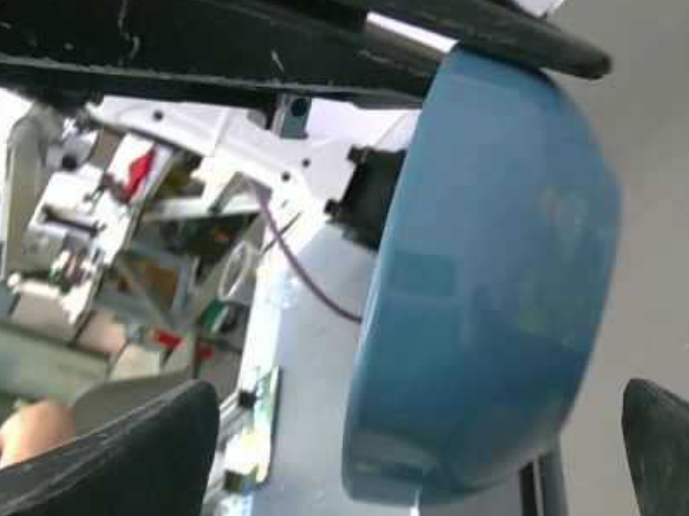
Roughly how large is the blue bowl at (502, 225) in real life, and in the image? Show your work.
True size: about 9.5 cm
Opposite edges: (435, 502), (542, 75)
Apparent size = sqrt((542 - 435)^2 + (502 - 75)^2) = 440 px
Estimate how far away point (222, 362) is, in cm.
322.2
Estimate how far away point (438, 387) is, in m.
0.13
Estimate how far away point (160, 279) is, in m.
3.70
